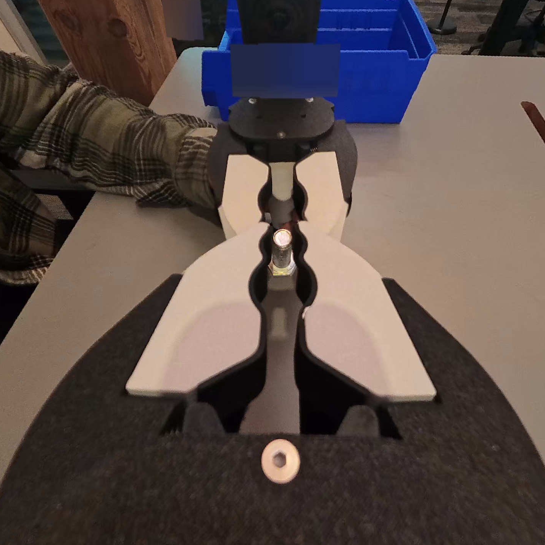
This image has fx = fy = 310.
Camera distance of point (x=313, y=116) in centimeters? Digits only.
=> 19.8
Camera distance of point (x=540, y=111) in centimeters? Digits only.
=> 43.2
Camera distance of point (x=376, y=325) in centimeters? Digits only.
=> 7.9
